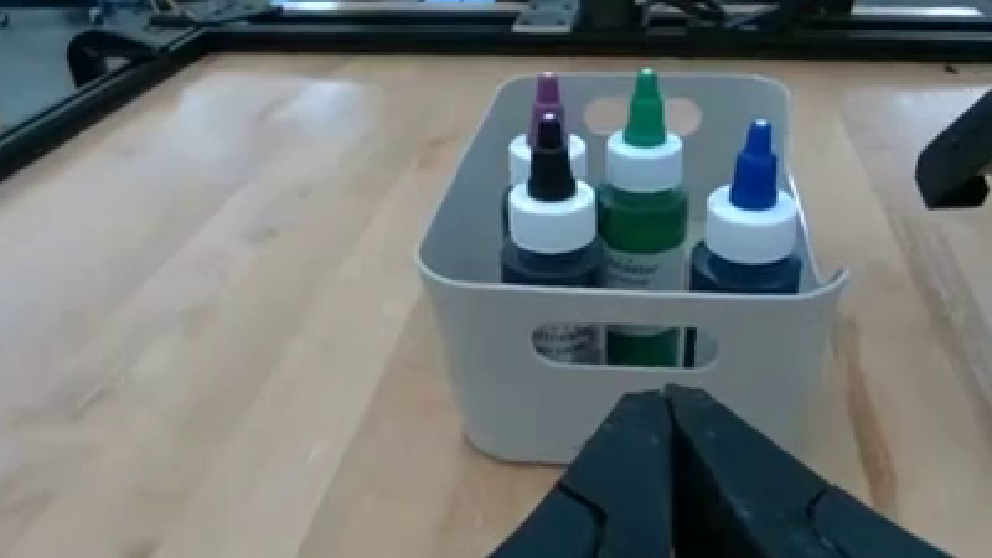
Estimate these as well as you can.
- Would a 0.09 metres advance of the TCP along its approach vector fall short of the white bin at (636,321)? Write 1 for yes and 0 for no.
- 1
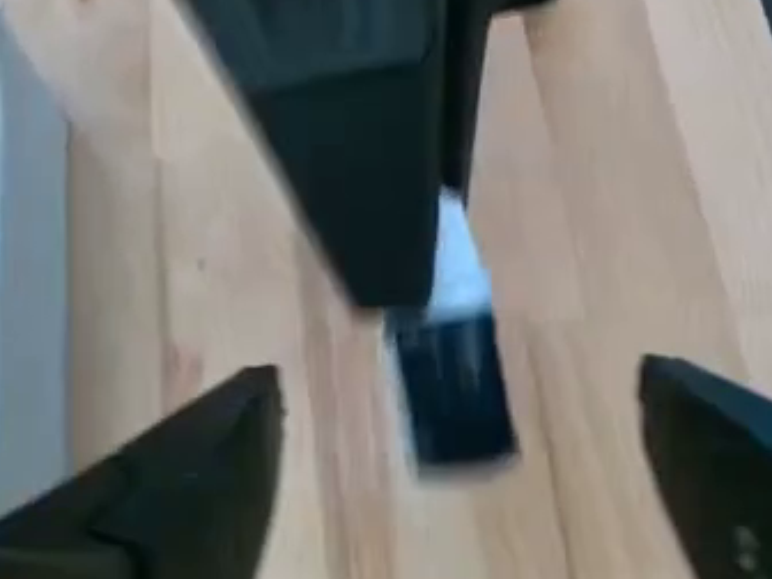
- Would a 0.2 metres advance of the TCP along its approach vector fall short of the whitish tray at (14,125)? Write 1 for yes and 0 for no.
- 0
